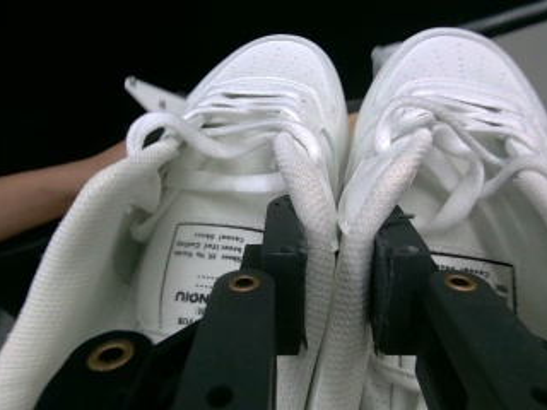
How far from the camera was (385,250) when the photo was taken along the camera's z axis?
0.080 metres

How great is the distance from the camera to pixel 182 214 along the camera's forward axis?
148 mm

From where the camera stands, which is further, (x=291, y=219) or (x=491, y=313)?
(x=291, y=219)

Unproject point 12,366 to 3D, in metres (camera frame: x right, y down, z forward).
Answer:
(-0.056, 0.035, 0.084)

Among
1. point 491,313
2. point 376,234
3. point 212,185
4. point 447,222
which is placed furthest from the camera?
point 212,185

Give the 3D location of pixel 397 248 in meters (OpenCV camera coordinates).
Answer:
(0.027, 0.009, 0.078)

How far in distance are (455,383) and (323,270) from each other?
0.124 feet

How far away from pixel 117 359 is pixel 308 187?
2.30 inches

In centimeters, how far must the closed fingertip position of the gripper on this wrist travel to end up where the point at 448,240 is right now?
5.1

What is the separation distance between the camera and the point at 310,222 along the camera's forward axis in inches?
3.65

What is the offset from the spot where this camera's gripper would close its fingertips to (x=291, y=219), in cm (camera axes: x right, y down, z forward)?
(-1.2, -0.3, -1.8)

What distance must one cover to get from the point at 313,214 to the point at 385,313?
0.096 feet

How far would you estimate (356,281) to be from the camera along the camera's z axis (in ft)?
0.291

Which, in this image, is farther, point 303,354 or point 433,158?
point 433,158

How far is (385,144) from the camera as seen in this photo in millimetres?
122

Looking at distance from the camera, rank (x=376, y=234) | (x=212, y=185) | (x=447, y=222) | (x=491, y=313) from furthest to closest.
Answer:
1. (x=212, y=185)
2. (x=447, y=222)
3. (x=376, y=234)
4. (x=491, y=313)

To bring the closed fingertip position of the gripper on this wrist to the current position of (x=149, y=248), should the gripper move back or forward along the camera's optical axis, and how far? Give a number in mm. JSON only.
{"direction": "forward", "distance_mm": 32}

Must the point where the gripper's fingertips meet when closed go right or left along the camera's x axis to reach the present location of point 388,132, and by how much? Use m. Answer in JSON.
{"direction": "right", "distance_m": 0.023}

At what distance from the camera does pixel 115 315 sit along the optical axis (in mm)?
128

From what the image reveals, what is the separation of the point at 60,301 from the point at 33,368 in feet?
0.048

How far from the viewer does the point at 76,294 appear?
9.5 centimetres

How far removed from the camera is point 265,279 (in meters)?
0.073

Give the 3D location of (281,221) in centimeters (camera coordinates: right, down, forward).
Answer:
(0.2, 0.4, 9.3)

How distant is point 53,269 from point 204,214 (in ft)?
0.203

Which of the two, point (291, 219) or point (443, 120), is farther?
point (443, 120)

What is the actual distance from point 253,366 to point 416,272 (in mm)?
41

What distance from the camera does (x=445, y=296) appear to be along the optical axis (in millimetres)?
66
